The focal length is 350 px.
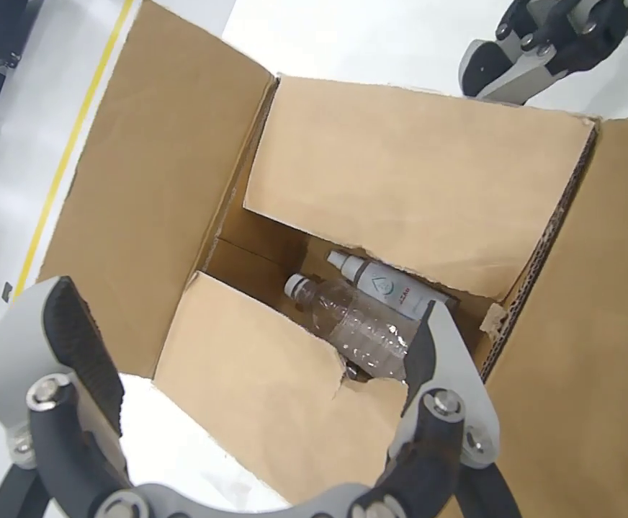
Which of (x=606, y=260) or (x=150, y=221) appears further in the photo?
(x=150, y=221)

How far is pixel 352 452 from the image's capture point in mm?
222

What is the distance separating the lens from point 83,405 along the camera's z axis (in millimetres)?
70

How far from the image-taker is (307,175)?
0.290m

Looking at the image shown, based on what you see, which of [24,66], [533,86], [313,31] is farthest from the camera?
[24,66]

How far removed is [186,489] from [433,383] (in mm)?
463

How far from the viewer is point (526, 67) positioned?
0.237 meters

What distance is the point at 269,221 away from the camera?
35.6 cm

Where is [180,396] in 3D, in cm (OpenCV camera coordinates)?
(-11.8, 12.3, 28.4)

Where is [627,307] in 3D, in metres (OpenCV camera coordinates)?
(0.153, 0.024, 0.182)

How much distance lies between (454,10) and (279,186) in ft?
1.104

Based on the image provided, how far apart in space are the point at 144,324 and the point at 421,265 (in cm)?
23.1

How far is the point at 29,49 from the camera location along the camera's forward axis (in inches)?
96.94

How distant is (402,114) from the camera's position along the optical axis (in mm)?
261

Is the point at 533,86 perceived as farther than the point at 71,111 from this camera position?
No

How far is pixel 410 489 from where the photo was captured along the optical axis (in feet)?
0.211

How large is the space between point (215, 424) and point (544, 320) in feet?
0.779

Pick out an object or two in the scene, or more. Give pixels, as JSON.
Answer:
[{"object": "white bottle", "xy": [384, 282]}, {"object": "clear plastic bottle", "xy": [353, 328]}]
